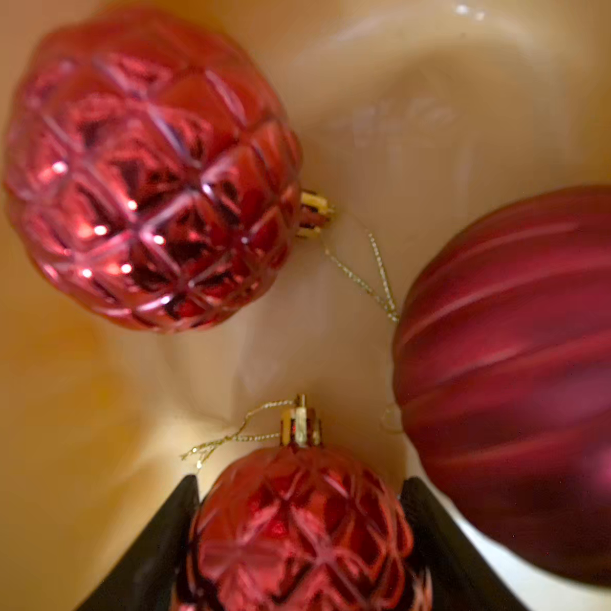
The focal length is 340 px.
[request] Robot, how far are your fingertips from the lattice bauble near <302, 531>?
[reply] About 3.8 centimeters.
